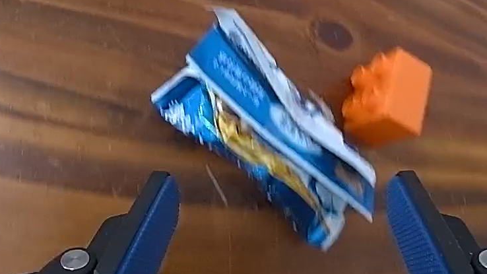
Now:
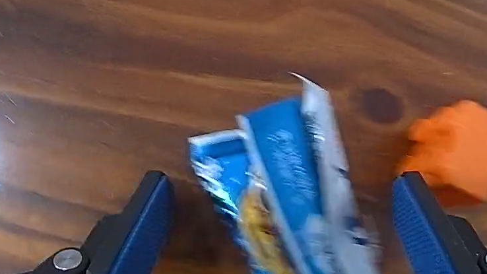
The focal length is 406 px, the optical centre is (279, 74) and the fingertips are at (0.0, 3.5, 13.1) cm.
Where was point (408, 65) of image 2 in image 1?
[358, 6]
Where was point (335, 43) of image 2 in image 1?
out of view
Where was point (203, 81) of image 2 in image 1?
[194, 1]
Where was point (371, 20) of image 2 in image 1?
out of view
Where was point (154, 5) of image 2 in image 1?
out of view
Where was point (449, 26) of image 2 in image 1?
out of view
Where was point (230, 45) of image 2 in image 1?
out of view
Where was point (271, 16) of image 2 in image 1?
out of view
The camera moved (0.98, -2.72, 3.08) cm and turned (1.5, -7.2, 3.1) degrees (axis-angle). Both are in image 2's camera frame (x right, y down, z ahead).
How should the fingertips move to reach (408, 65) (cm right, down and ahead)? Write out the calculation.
Match in image 1: (358, 6)
Lens distortion: small
Without the rotation = (358, 6) rotated by (-1.5, 7.2, -3.1) degrees = (408, 9)
Shift in y = 9 - 65 = -56 px
Pixels from centre = 9 - 74 = -65 px
Depth = (focal length * move down - pixels from centre * move ahead) / shift = (406 * (-2.72) - (-65) * 3.08) / (-56) = (-1104.32 - (-200.2)) / (-56) = -904.12 / (-56) = 16.1 cm
Right of the camera: about 5.3 cm
Down from the camera: about -0.4 cm
Offset = (right, down, depth) - fingertips = (5.3, -0.4, 16.1) - (0.0, 3.5, 13.1) = (5.3, -3.9, 3.0) cm
Between the fingers? no
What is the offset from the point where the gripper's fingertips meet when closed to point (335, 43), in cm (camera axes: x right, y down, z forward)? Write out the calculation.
Match in image 1: out of view, so can't triangulate
Depth: about 15.6 cm
Right of the camera = (x - centre x) * depth / focal length = (335 - 279) * 15.6 / 406 = 2.2 cm
Down from the camera = (y - centre y) * depth / focal length = (43 - 74) * 15.6 / 406 = -1.2 cm
Offset = (right, down, depth) - fingertips = (2.2, -1.2, 15.6) - (0.0, 3.5, 13.1) = (2.2, -4.7, 2.5) cm
Between the fingers? no
